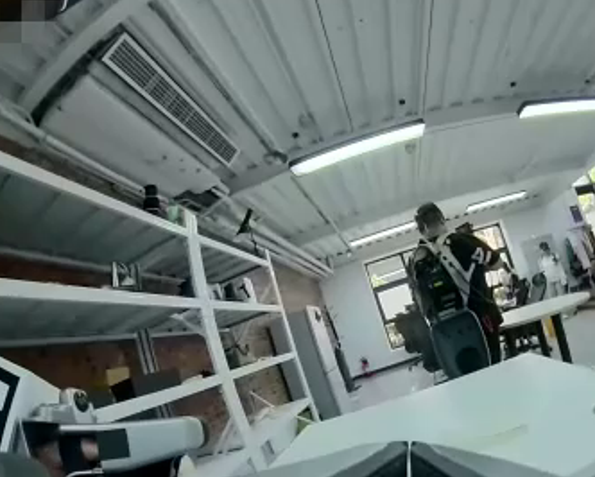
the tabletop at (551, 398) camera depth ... 28.1 cm
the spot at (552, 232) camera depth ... 348.3 cm
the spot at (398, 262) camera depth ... 445.9 cm
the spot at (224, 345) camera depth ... 257.0 cm
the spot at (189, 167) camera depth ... 228.8 cm
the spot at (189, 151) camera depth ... 231.7 cm
